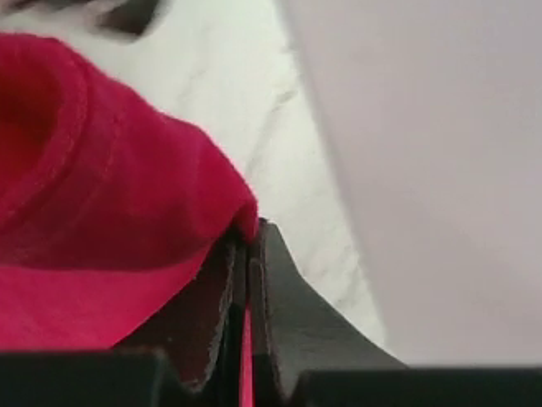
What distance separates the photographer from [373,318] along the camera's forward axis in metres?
0.783

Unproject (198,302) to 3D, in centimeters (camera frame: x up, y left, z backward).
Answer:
(-1.5, 1.1, -9.9)

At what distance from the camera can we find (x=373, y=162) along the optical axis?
1.791 ft

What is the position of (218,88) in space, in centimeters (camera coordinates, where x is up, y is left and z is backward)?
(8.4, 3.8, -46.2)

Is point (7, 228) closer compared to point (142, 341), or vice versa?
point (142, 341)

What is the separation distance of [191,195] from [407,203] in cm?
43.3

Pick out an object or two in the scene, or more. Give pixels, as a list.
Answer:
- cloth (30, 175)

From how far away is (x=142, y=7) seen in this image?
0.772 ft

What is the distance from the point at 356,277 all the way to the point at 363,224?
0.358ft

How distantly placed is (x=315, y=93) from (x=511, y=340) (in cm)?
30.5

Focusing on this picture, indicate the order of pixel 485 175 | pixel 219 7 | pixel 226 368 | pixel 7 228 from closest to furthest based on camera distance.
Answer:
pixel 226 368 → pixel 7 228 → pixel 219 7 → pixel 485 175

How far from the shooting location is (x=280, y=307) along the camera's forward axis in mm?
97

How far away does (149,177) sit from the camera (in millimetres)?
148

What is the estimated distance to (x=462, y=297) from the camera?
0.620 m

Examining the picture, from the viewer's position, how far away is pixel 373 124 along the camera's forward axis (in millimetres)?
510

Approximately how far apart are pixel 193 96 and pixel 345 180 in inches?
7.90

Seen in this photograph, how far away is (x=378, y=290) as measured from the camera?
0.717 meters

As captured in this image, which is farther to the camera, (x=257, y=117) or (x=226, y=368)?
(x=257, y=117)
